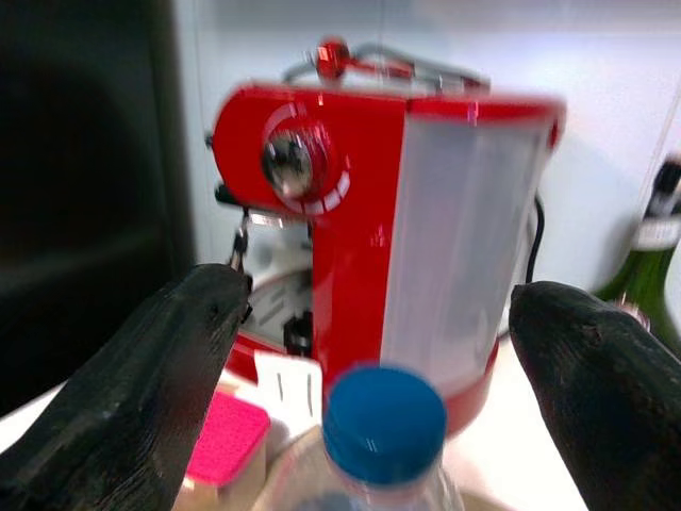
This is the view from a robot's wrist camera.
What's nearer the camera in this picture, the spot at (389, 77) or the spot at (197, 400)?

spot at (197, 400)

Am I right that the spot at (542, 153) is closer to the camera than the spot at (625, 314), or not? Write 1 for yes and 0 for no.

0

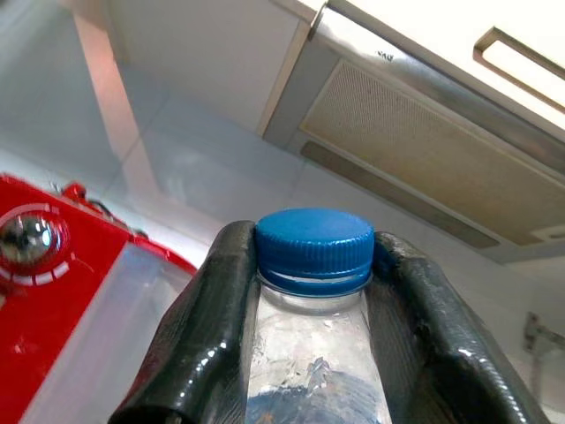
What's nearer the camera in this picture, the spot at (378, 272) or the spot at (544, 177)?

spot at (378, 272)

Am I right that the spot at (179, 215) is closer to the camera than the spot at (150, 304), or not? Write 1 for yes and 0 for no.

0

